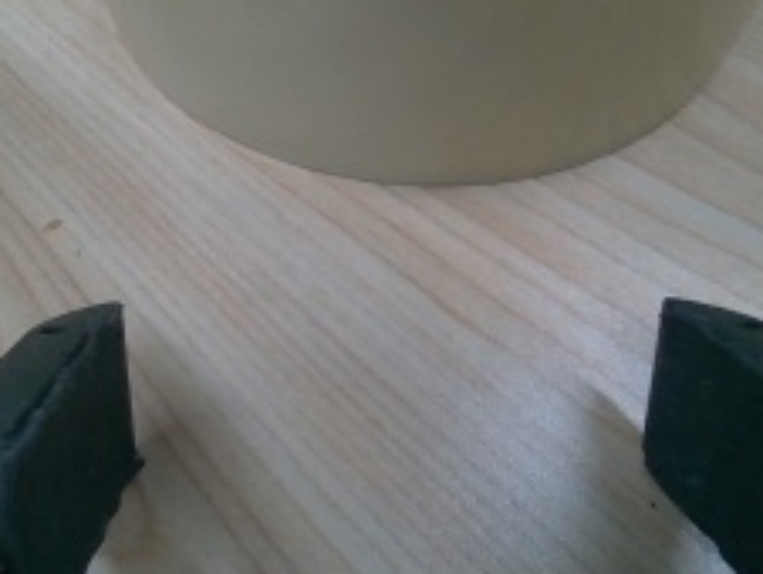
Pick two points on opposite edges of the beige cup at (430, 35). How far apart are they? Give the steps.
Physical size ≈ 10.6 cm
Opposite edges: (123, 35), (734, 35)
Size in pixels = 734 - 123 = 611 px
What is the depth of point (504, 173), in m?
0.125
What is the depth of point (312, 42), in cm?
10.5
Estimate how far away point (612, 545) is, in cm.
9.8
